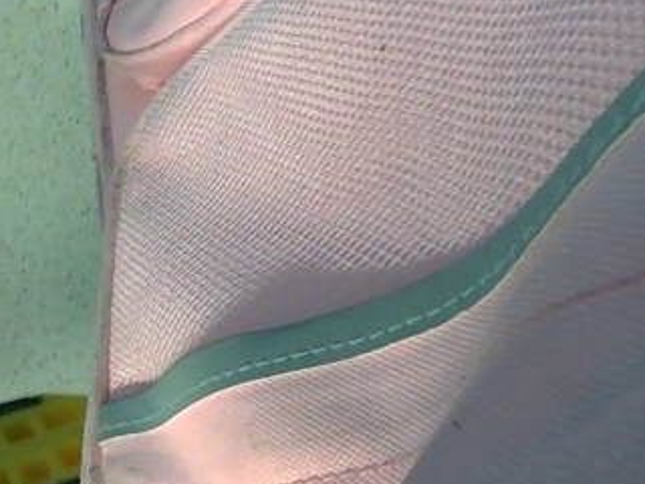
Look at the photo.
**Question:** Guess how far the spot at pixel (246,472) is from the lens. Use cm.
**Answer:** around 17.5 centimeters

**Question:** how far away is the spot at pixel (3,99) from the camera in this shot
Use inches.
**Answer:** around 19.7 inches

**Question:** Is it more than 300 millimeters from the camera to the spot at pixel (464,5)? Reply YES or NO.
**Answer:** NO

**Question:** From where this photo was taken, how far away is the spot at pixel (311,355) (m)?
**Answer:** around 0.162 meters

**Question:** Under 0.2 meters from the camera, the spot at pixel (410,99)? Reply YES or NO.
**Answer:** YES

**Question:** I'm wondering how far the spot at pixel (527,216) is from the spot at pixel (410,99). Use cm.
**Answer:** around 3.6 centimeters

